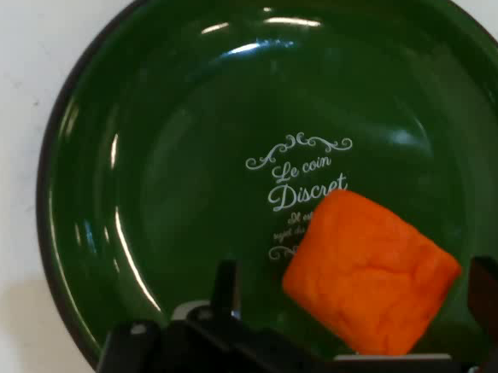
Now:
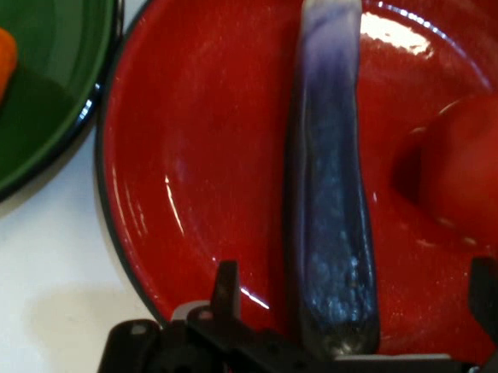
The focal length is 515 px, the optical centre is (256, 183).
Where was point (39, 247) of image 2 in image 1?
out of view
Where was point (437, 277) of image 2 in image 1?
out of view
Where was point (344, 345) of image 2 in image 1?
out of view
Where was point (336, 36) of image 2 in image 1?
out of view
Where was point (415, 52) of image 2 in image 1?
out of view
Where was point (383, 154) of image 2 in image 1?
out of view
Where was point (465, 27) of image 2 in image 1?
out of view
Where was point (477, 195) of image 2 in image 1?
out of view
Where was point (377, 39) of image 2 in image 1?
out of view
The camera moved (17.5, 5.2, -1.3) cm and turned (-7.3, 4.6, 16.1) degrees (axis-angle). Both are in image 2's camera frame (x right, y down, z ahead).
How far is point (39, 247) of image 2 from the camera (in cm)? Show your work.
Same point in image 1: out of view, so can't triangulate
Depth by eye: about 24.9 cm
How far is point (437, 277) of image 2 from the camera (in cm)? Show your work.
Same point in image 1: out of view, so can't triangulate
Depth by eye: about 26.7 cm
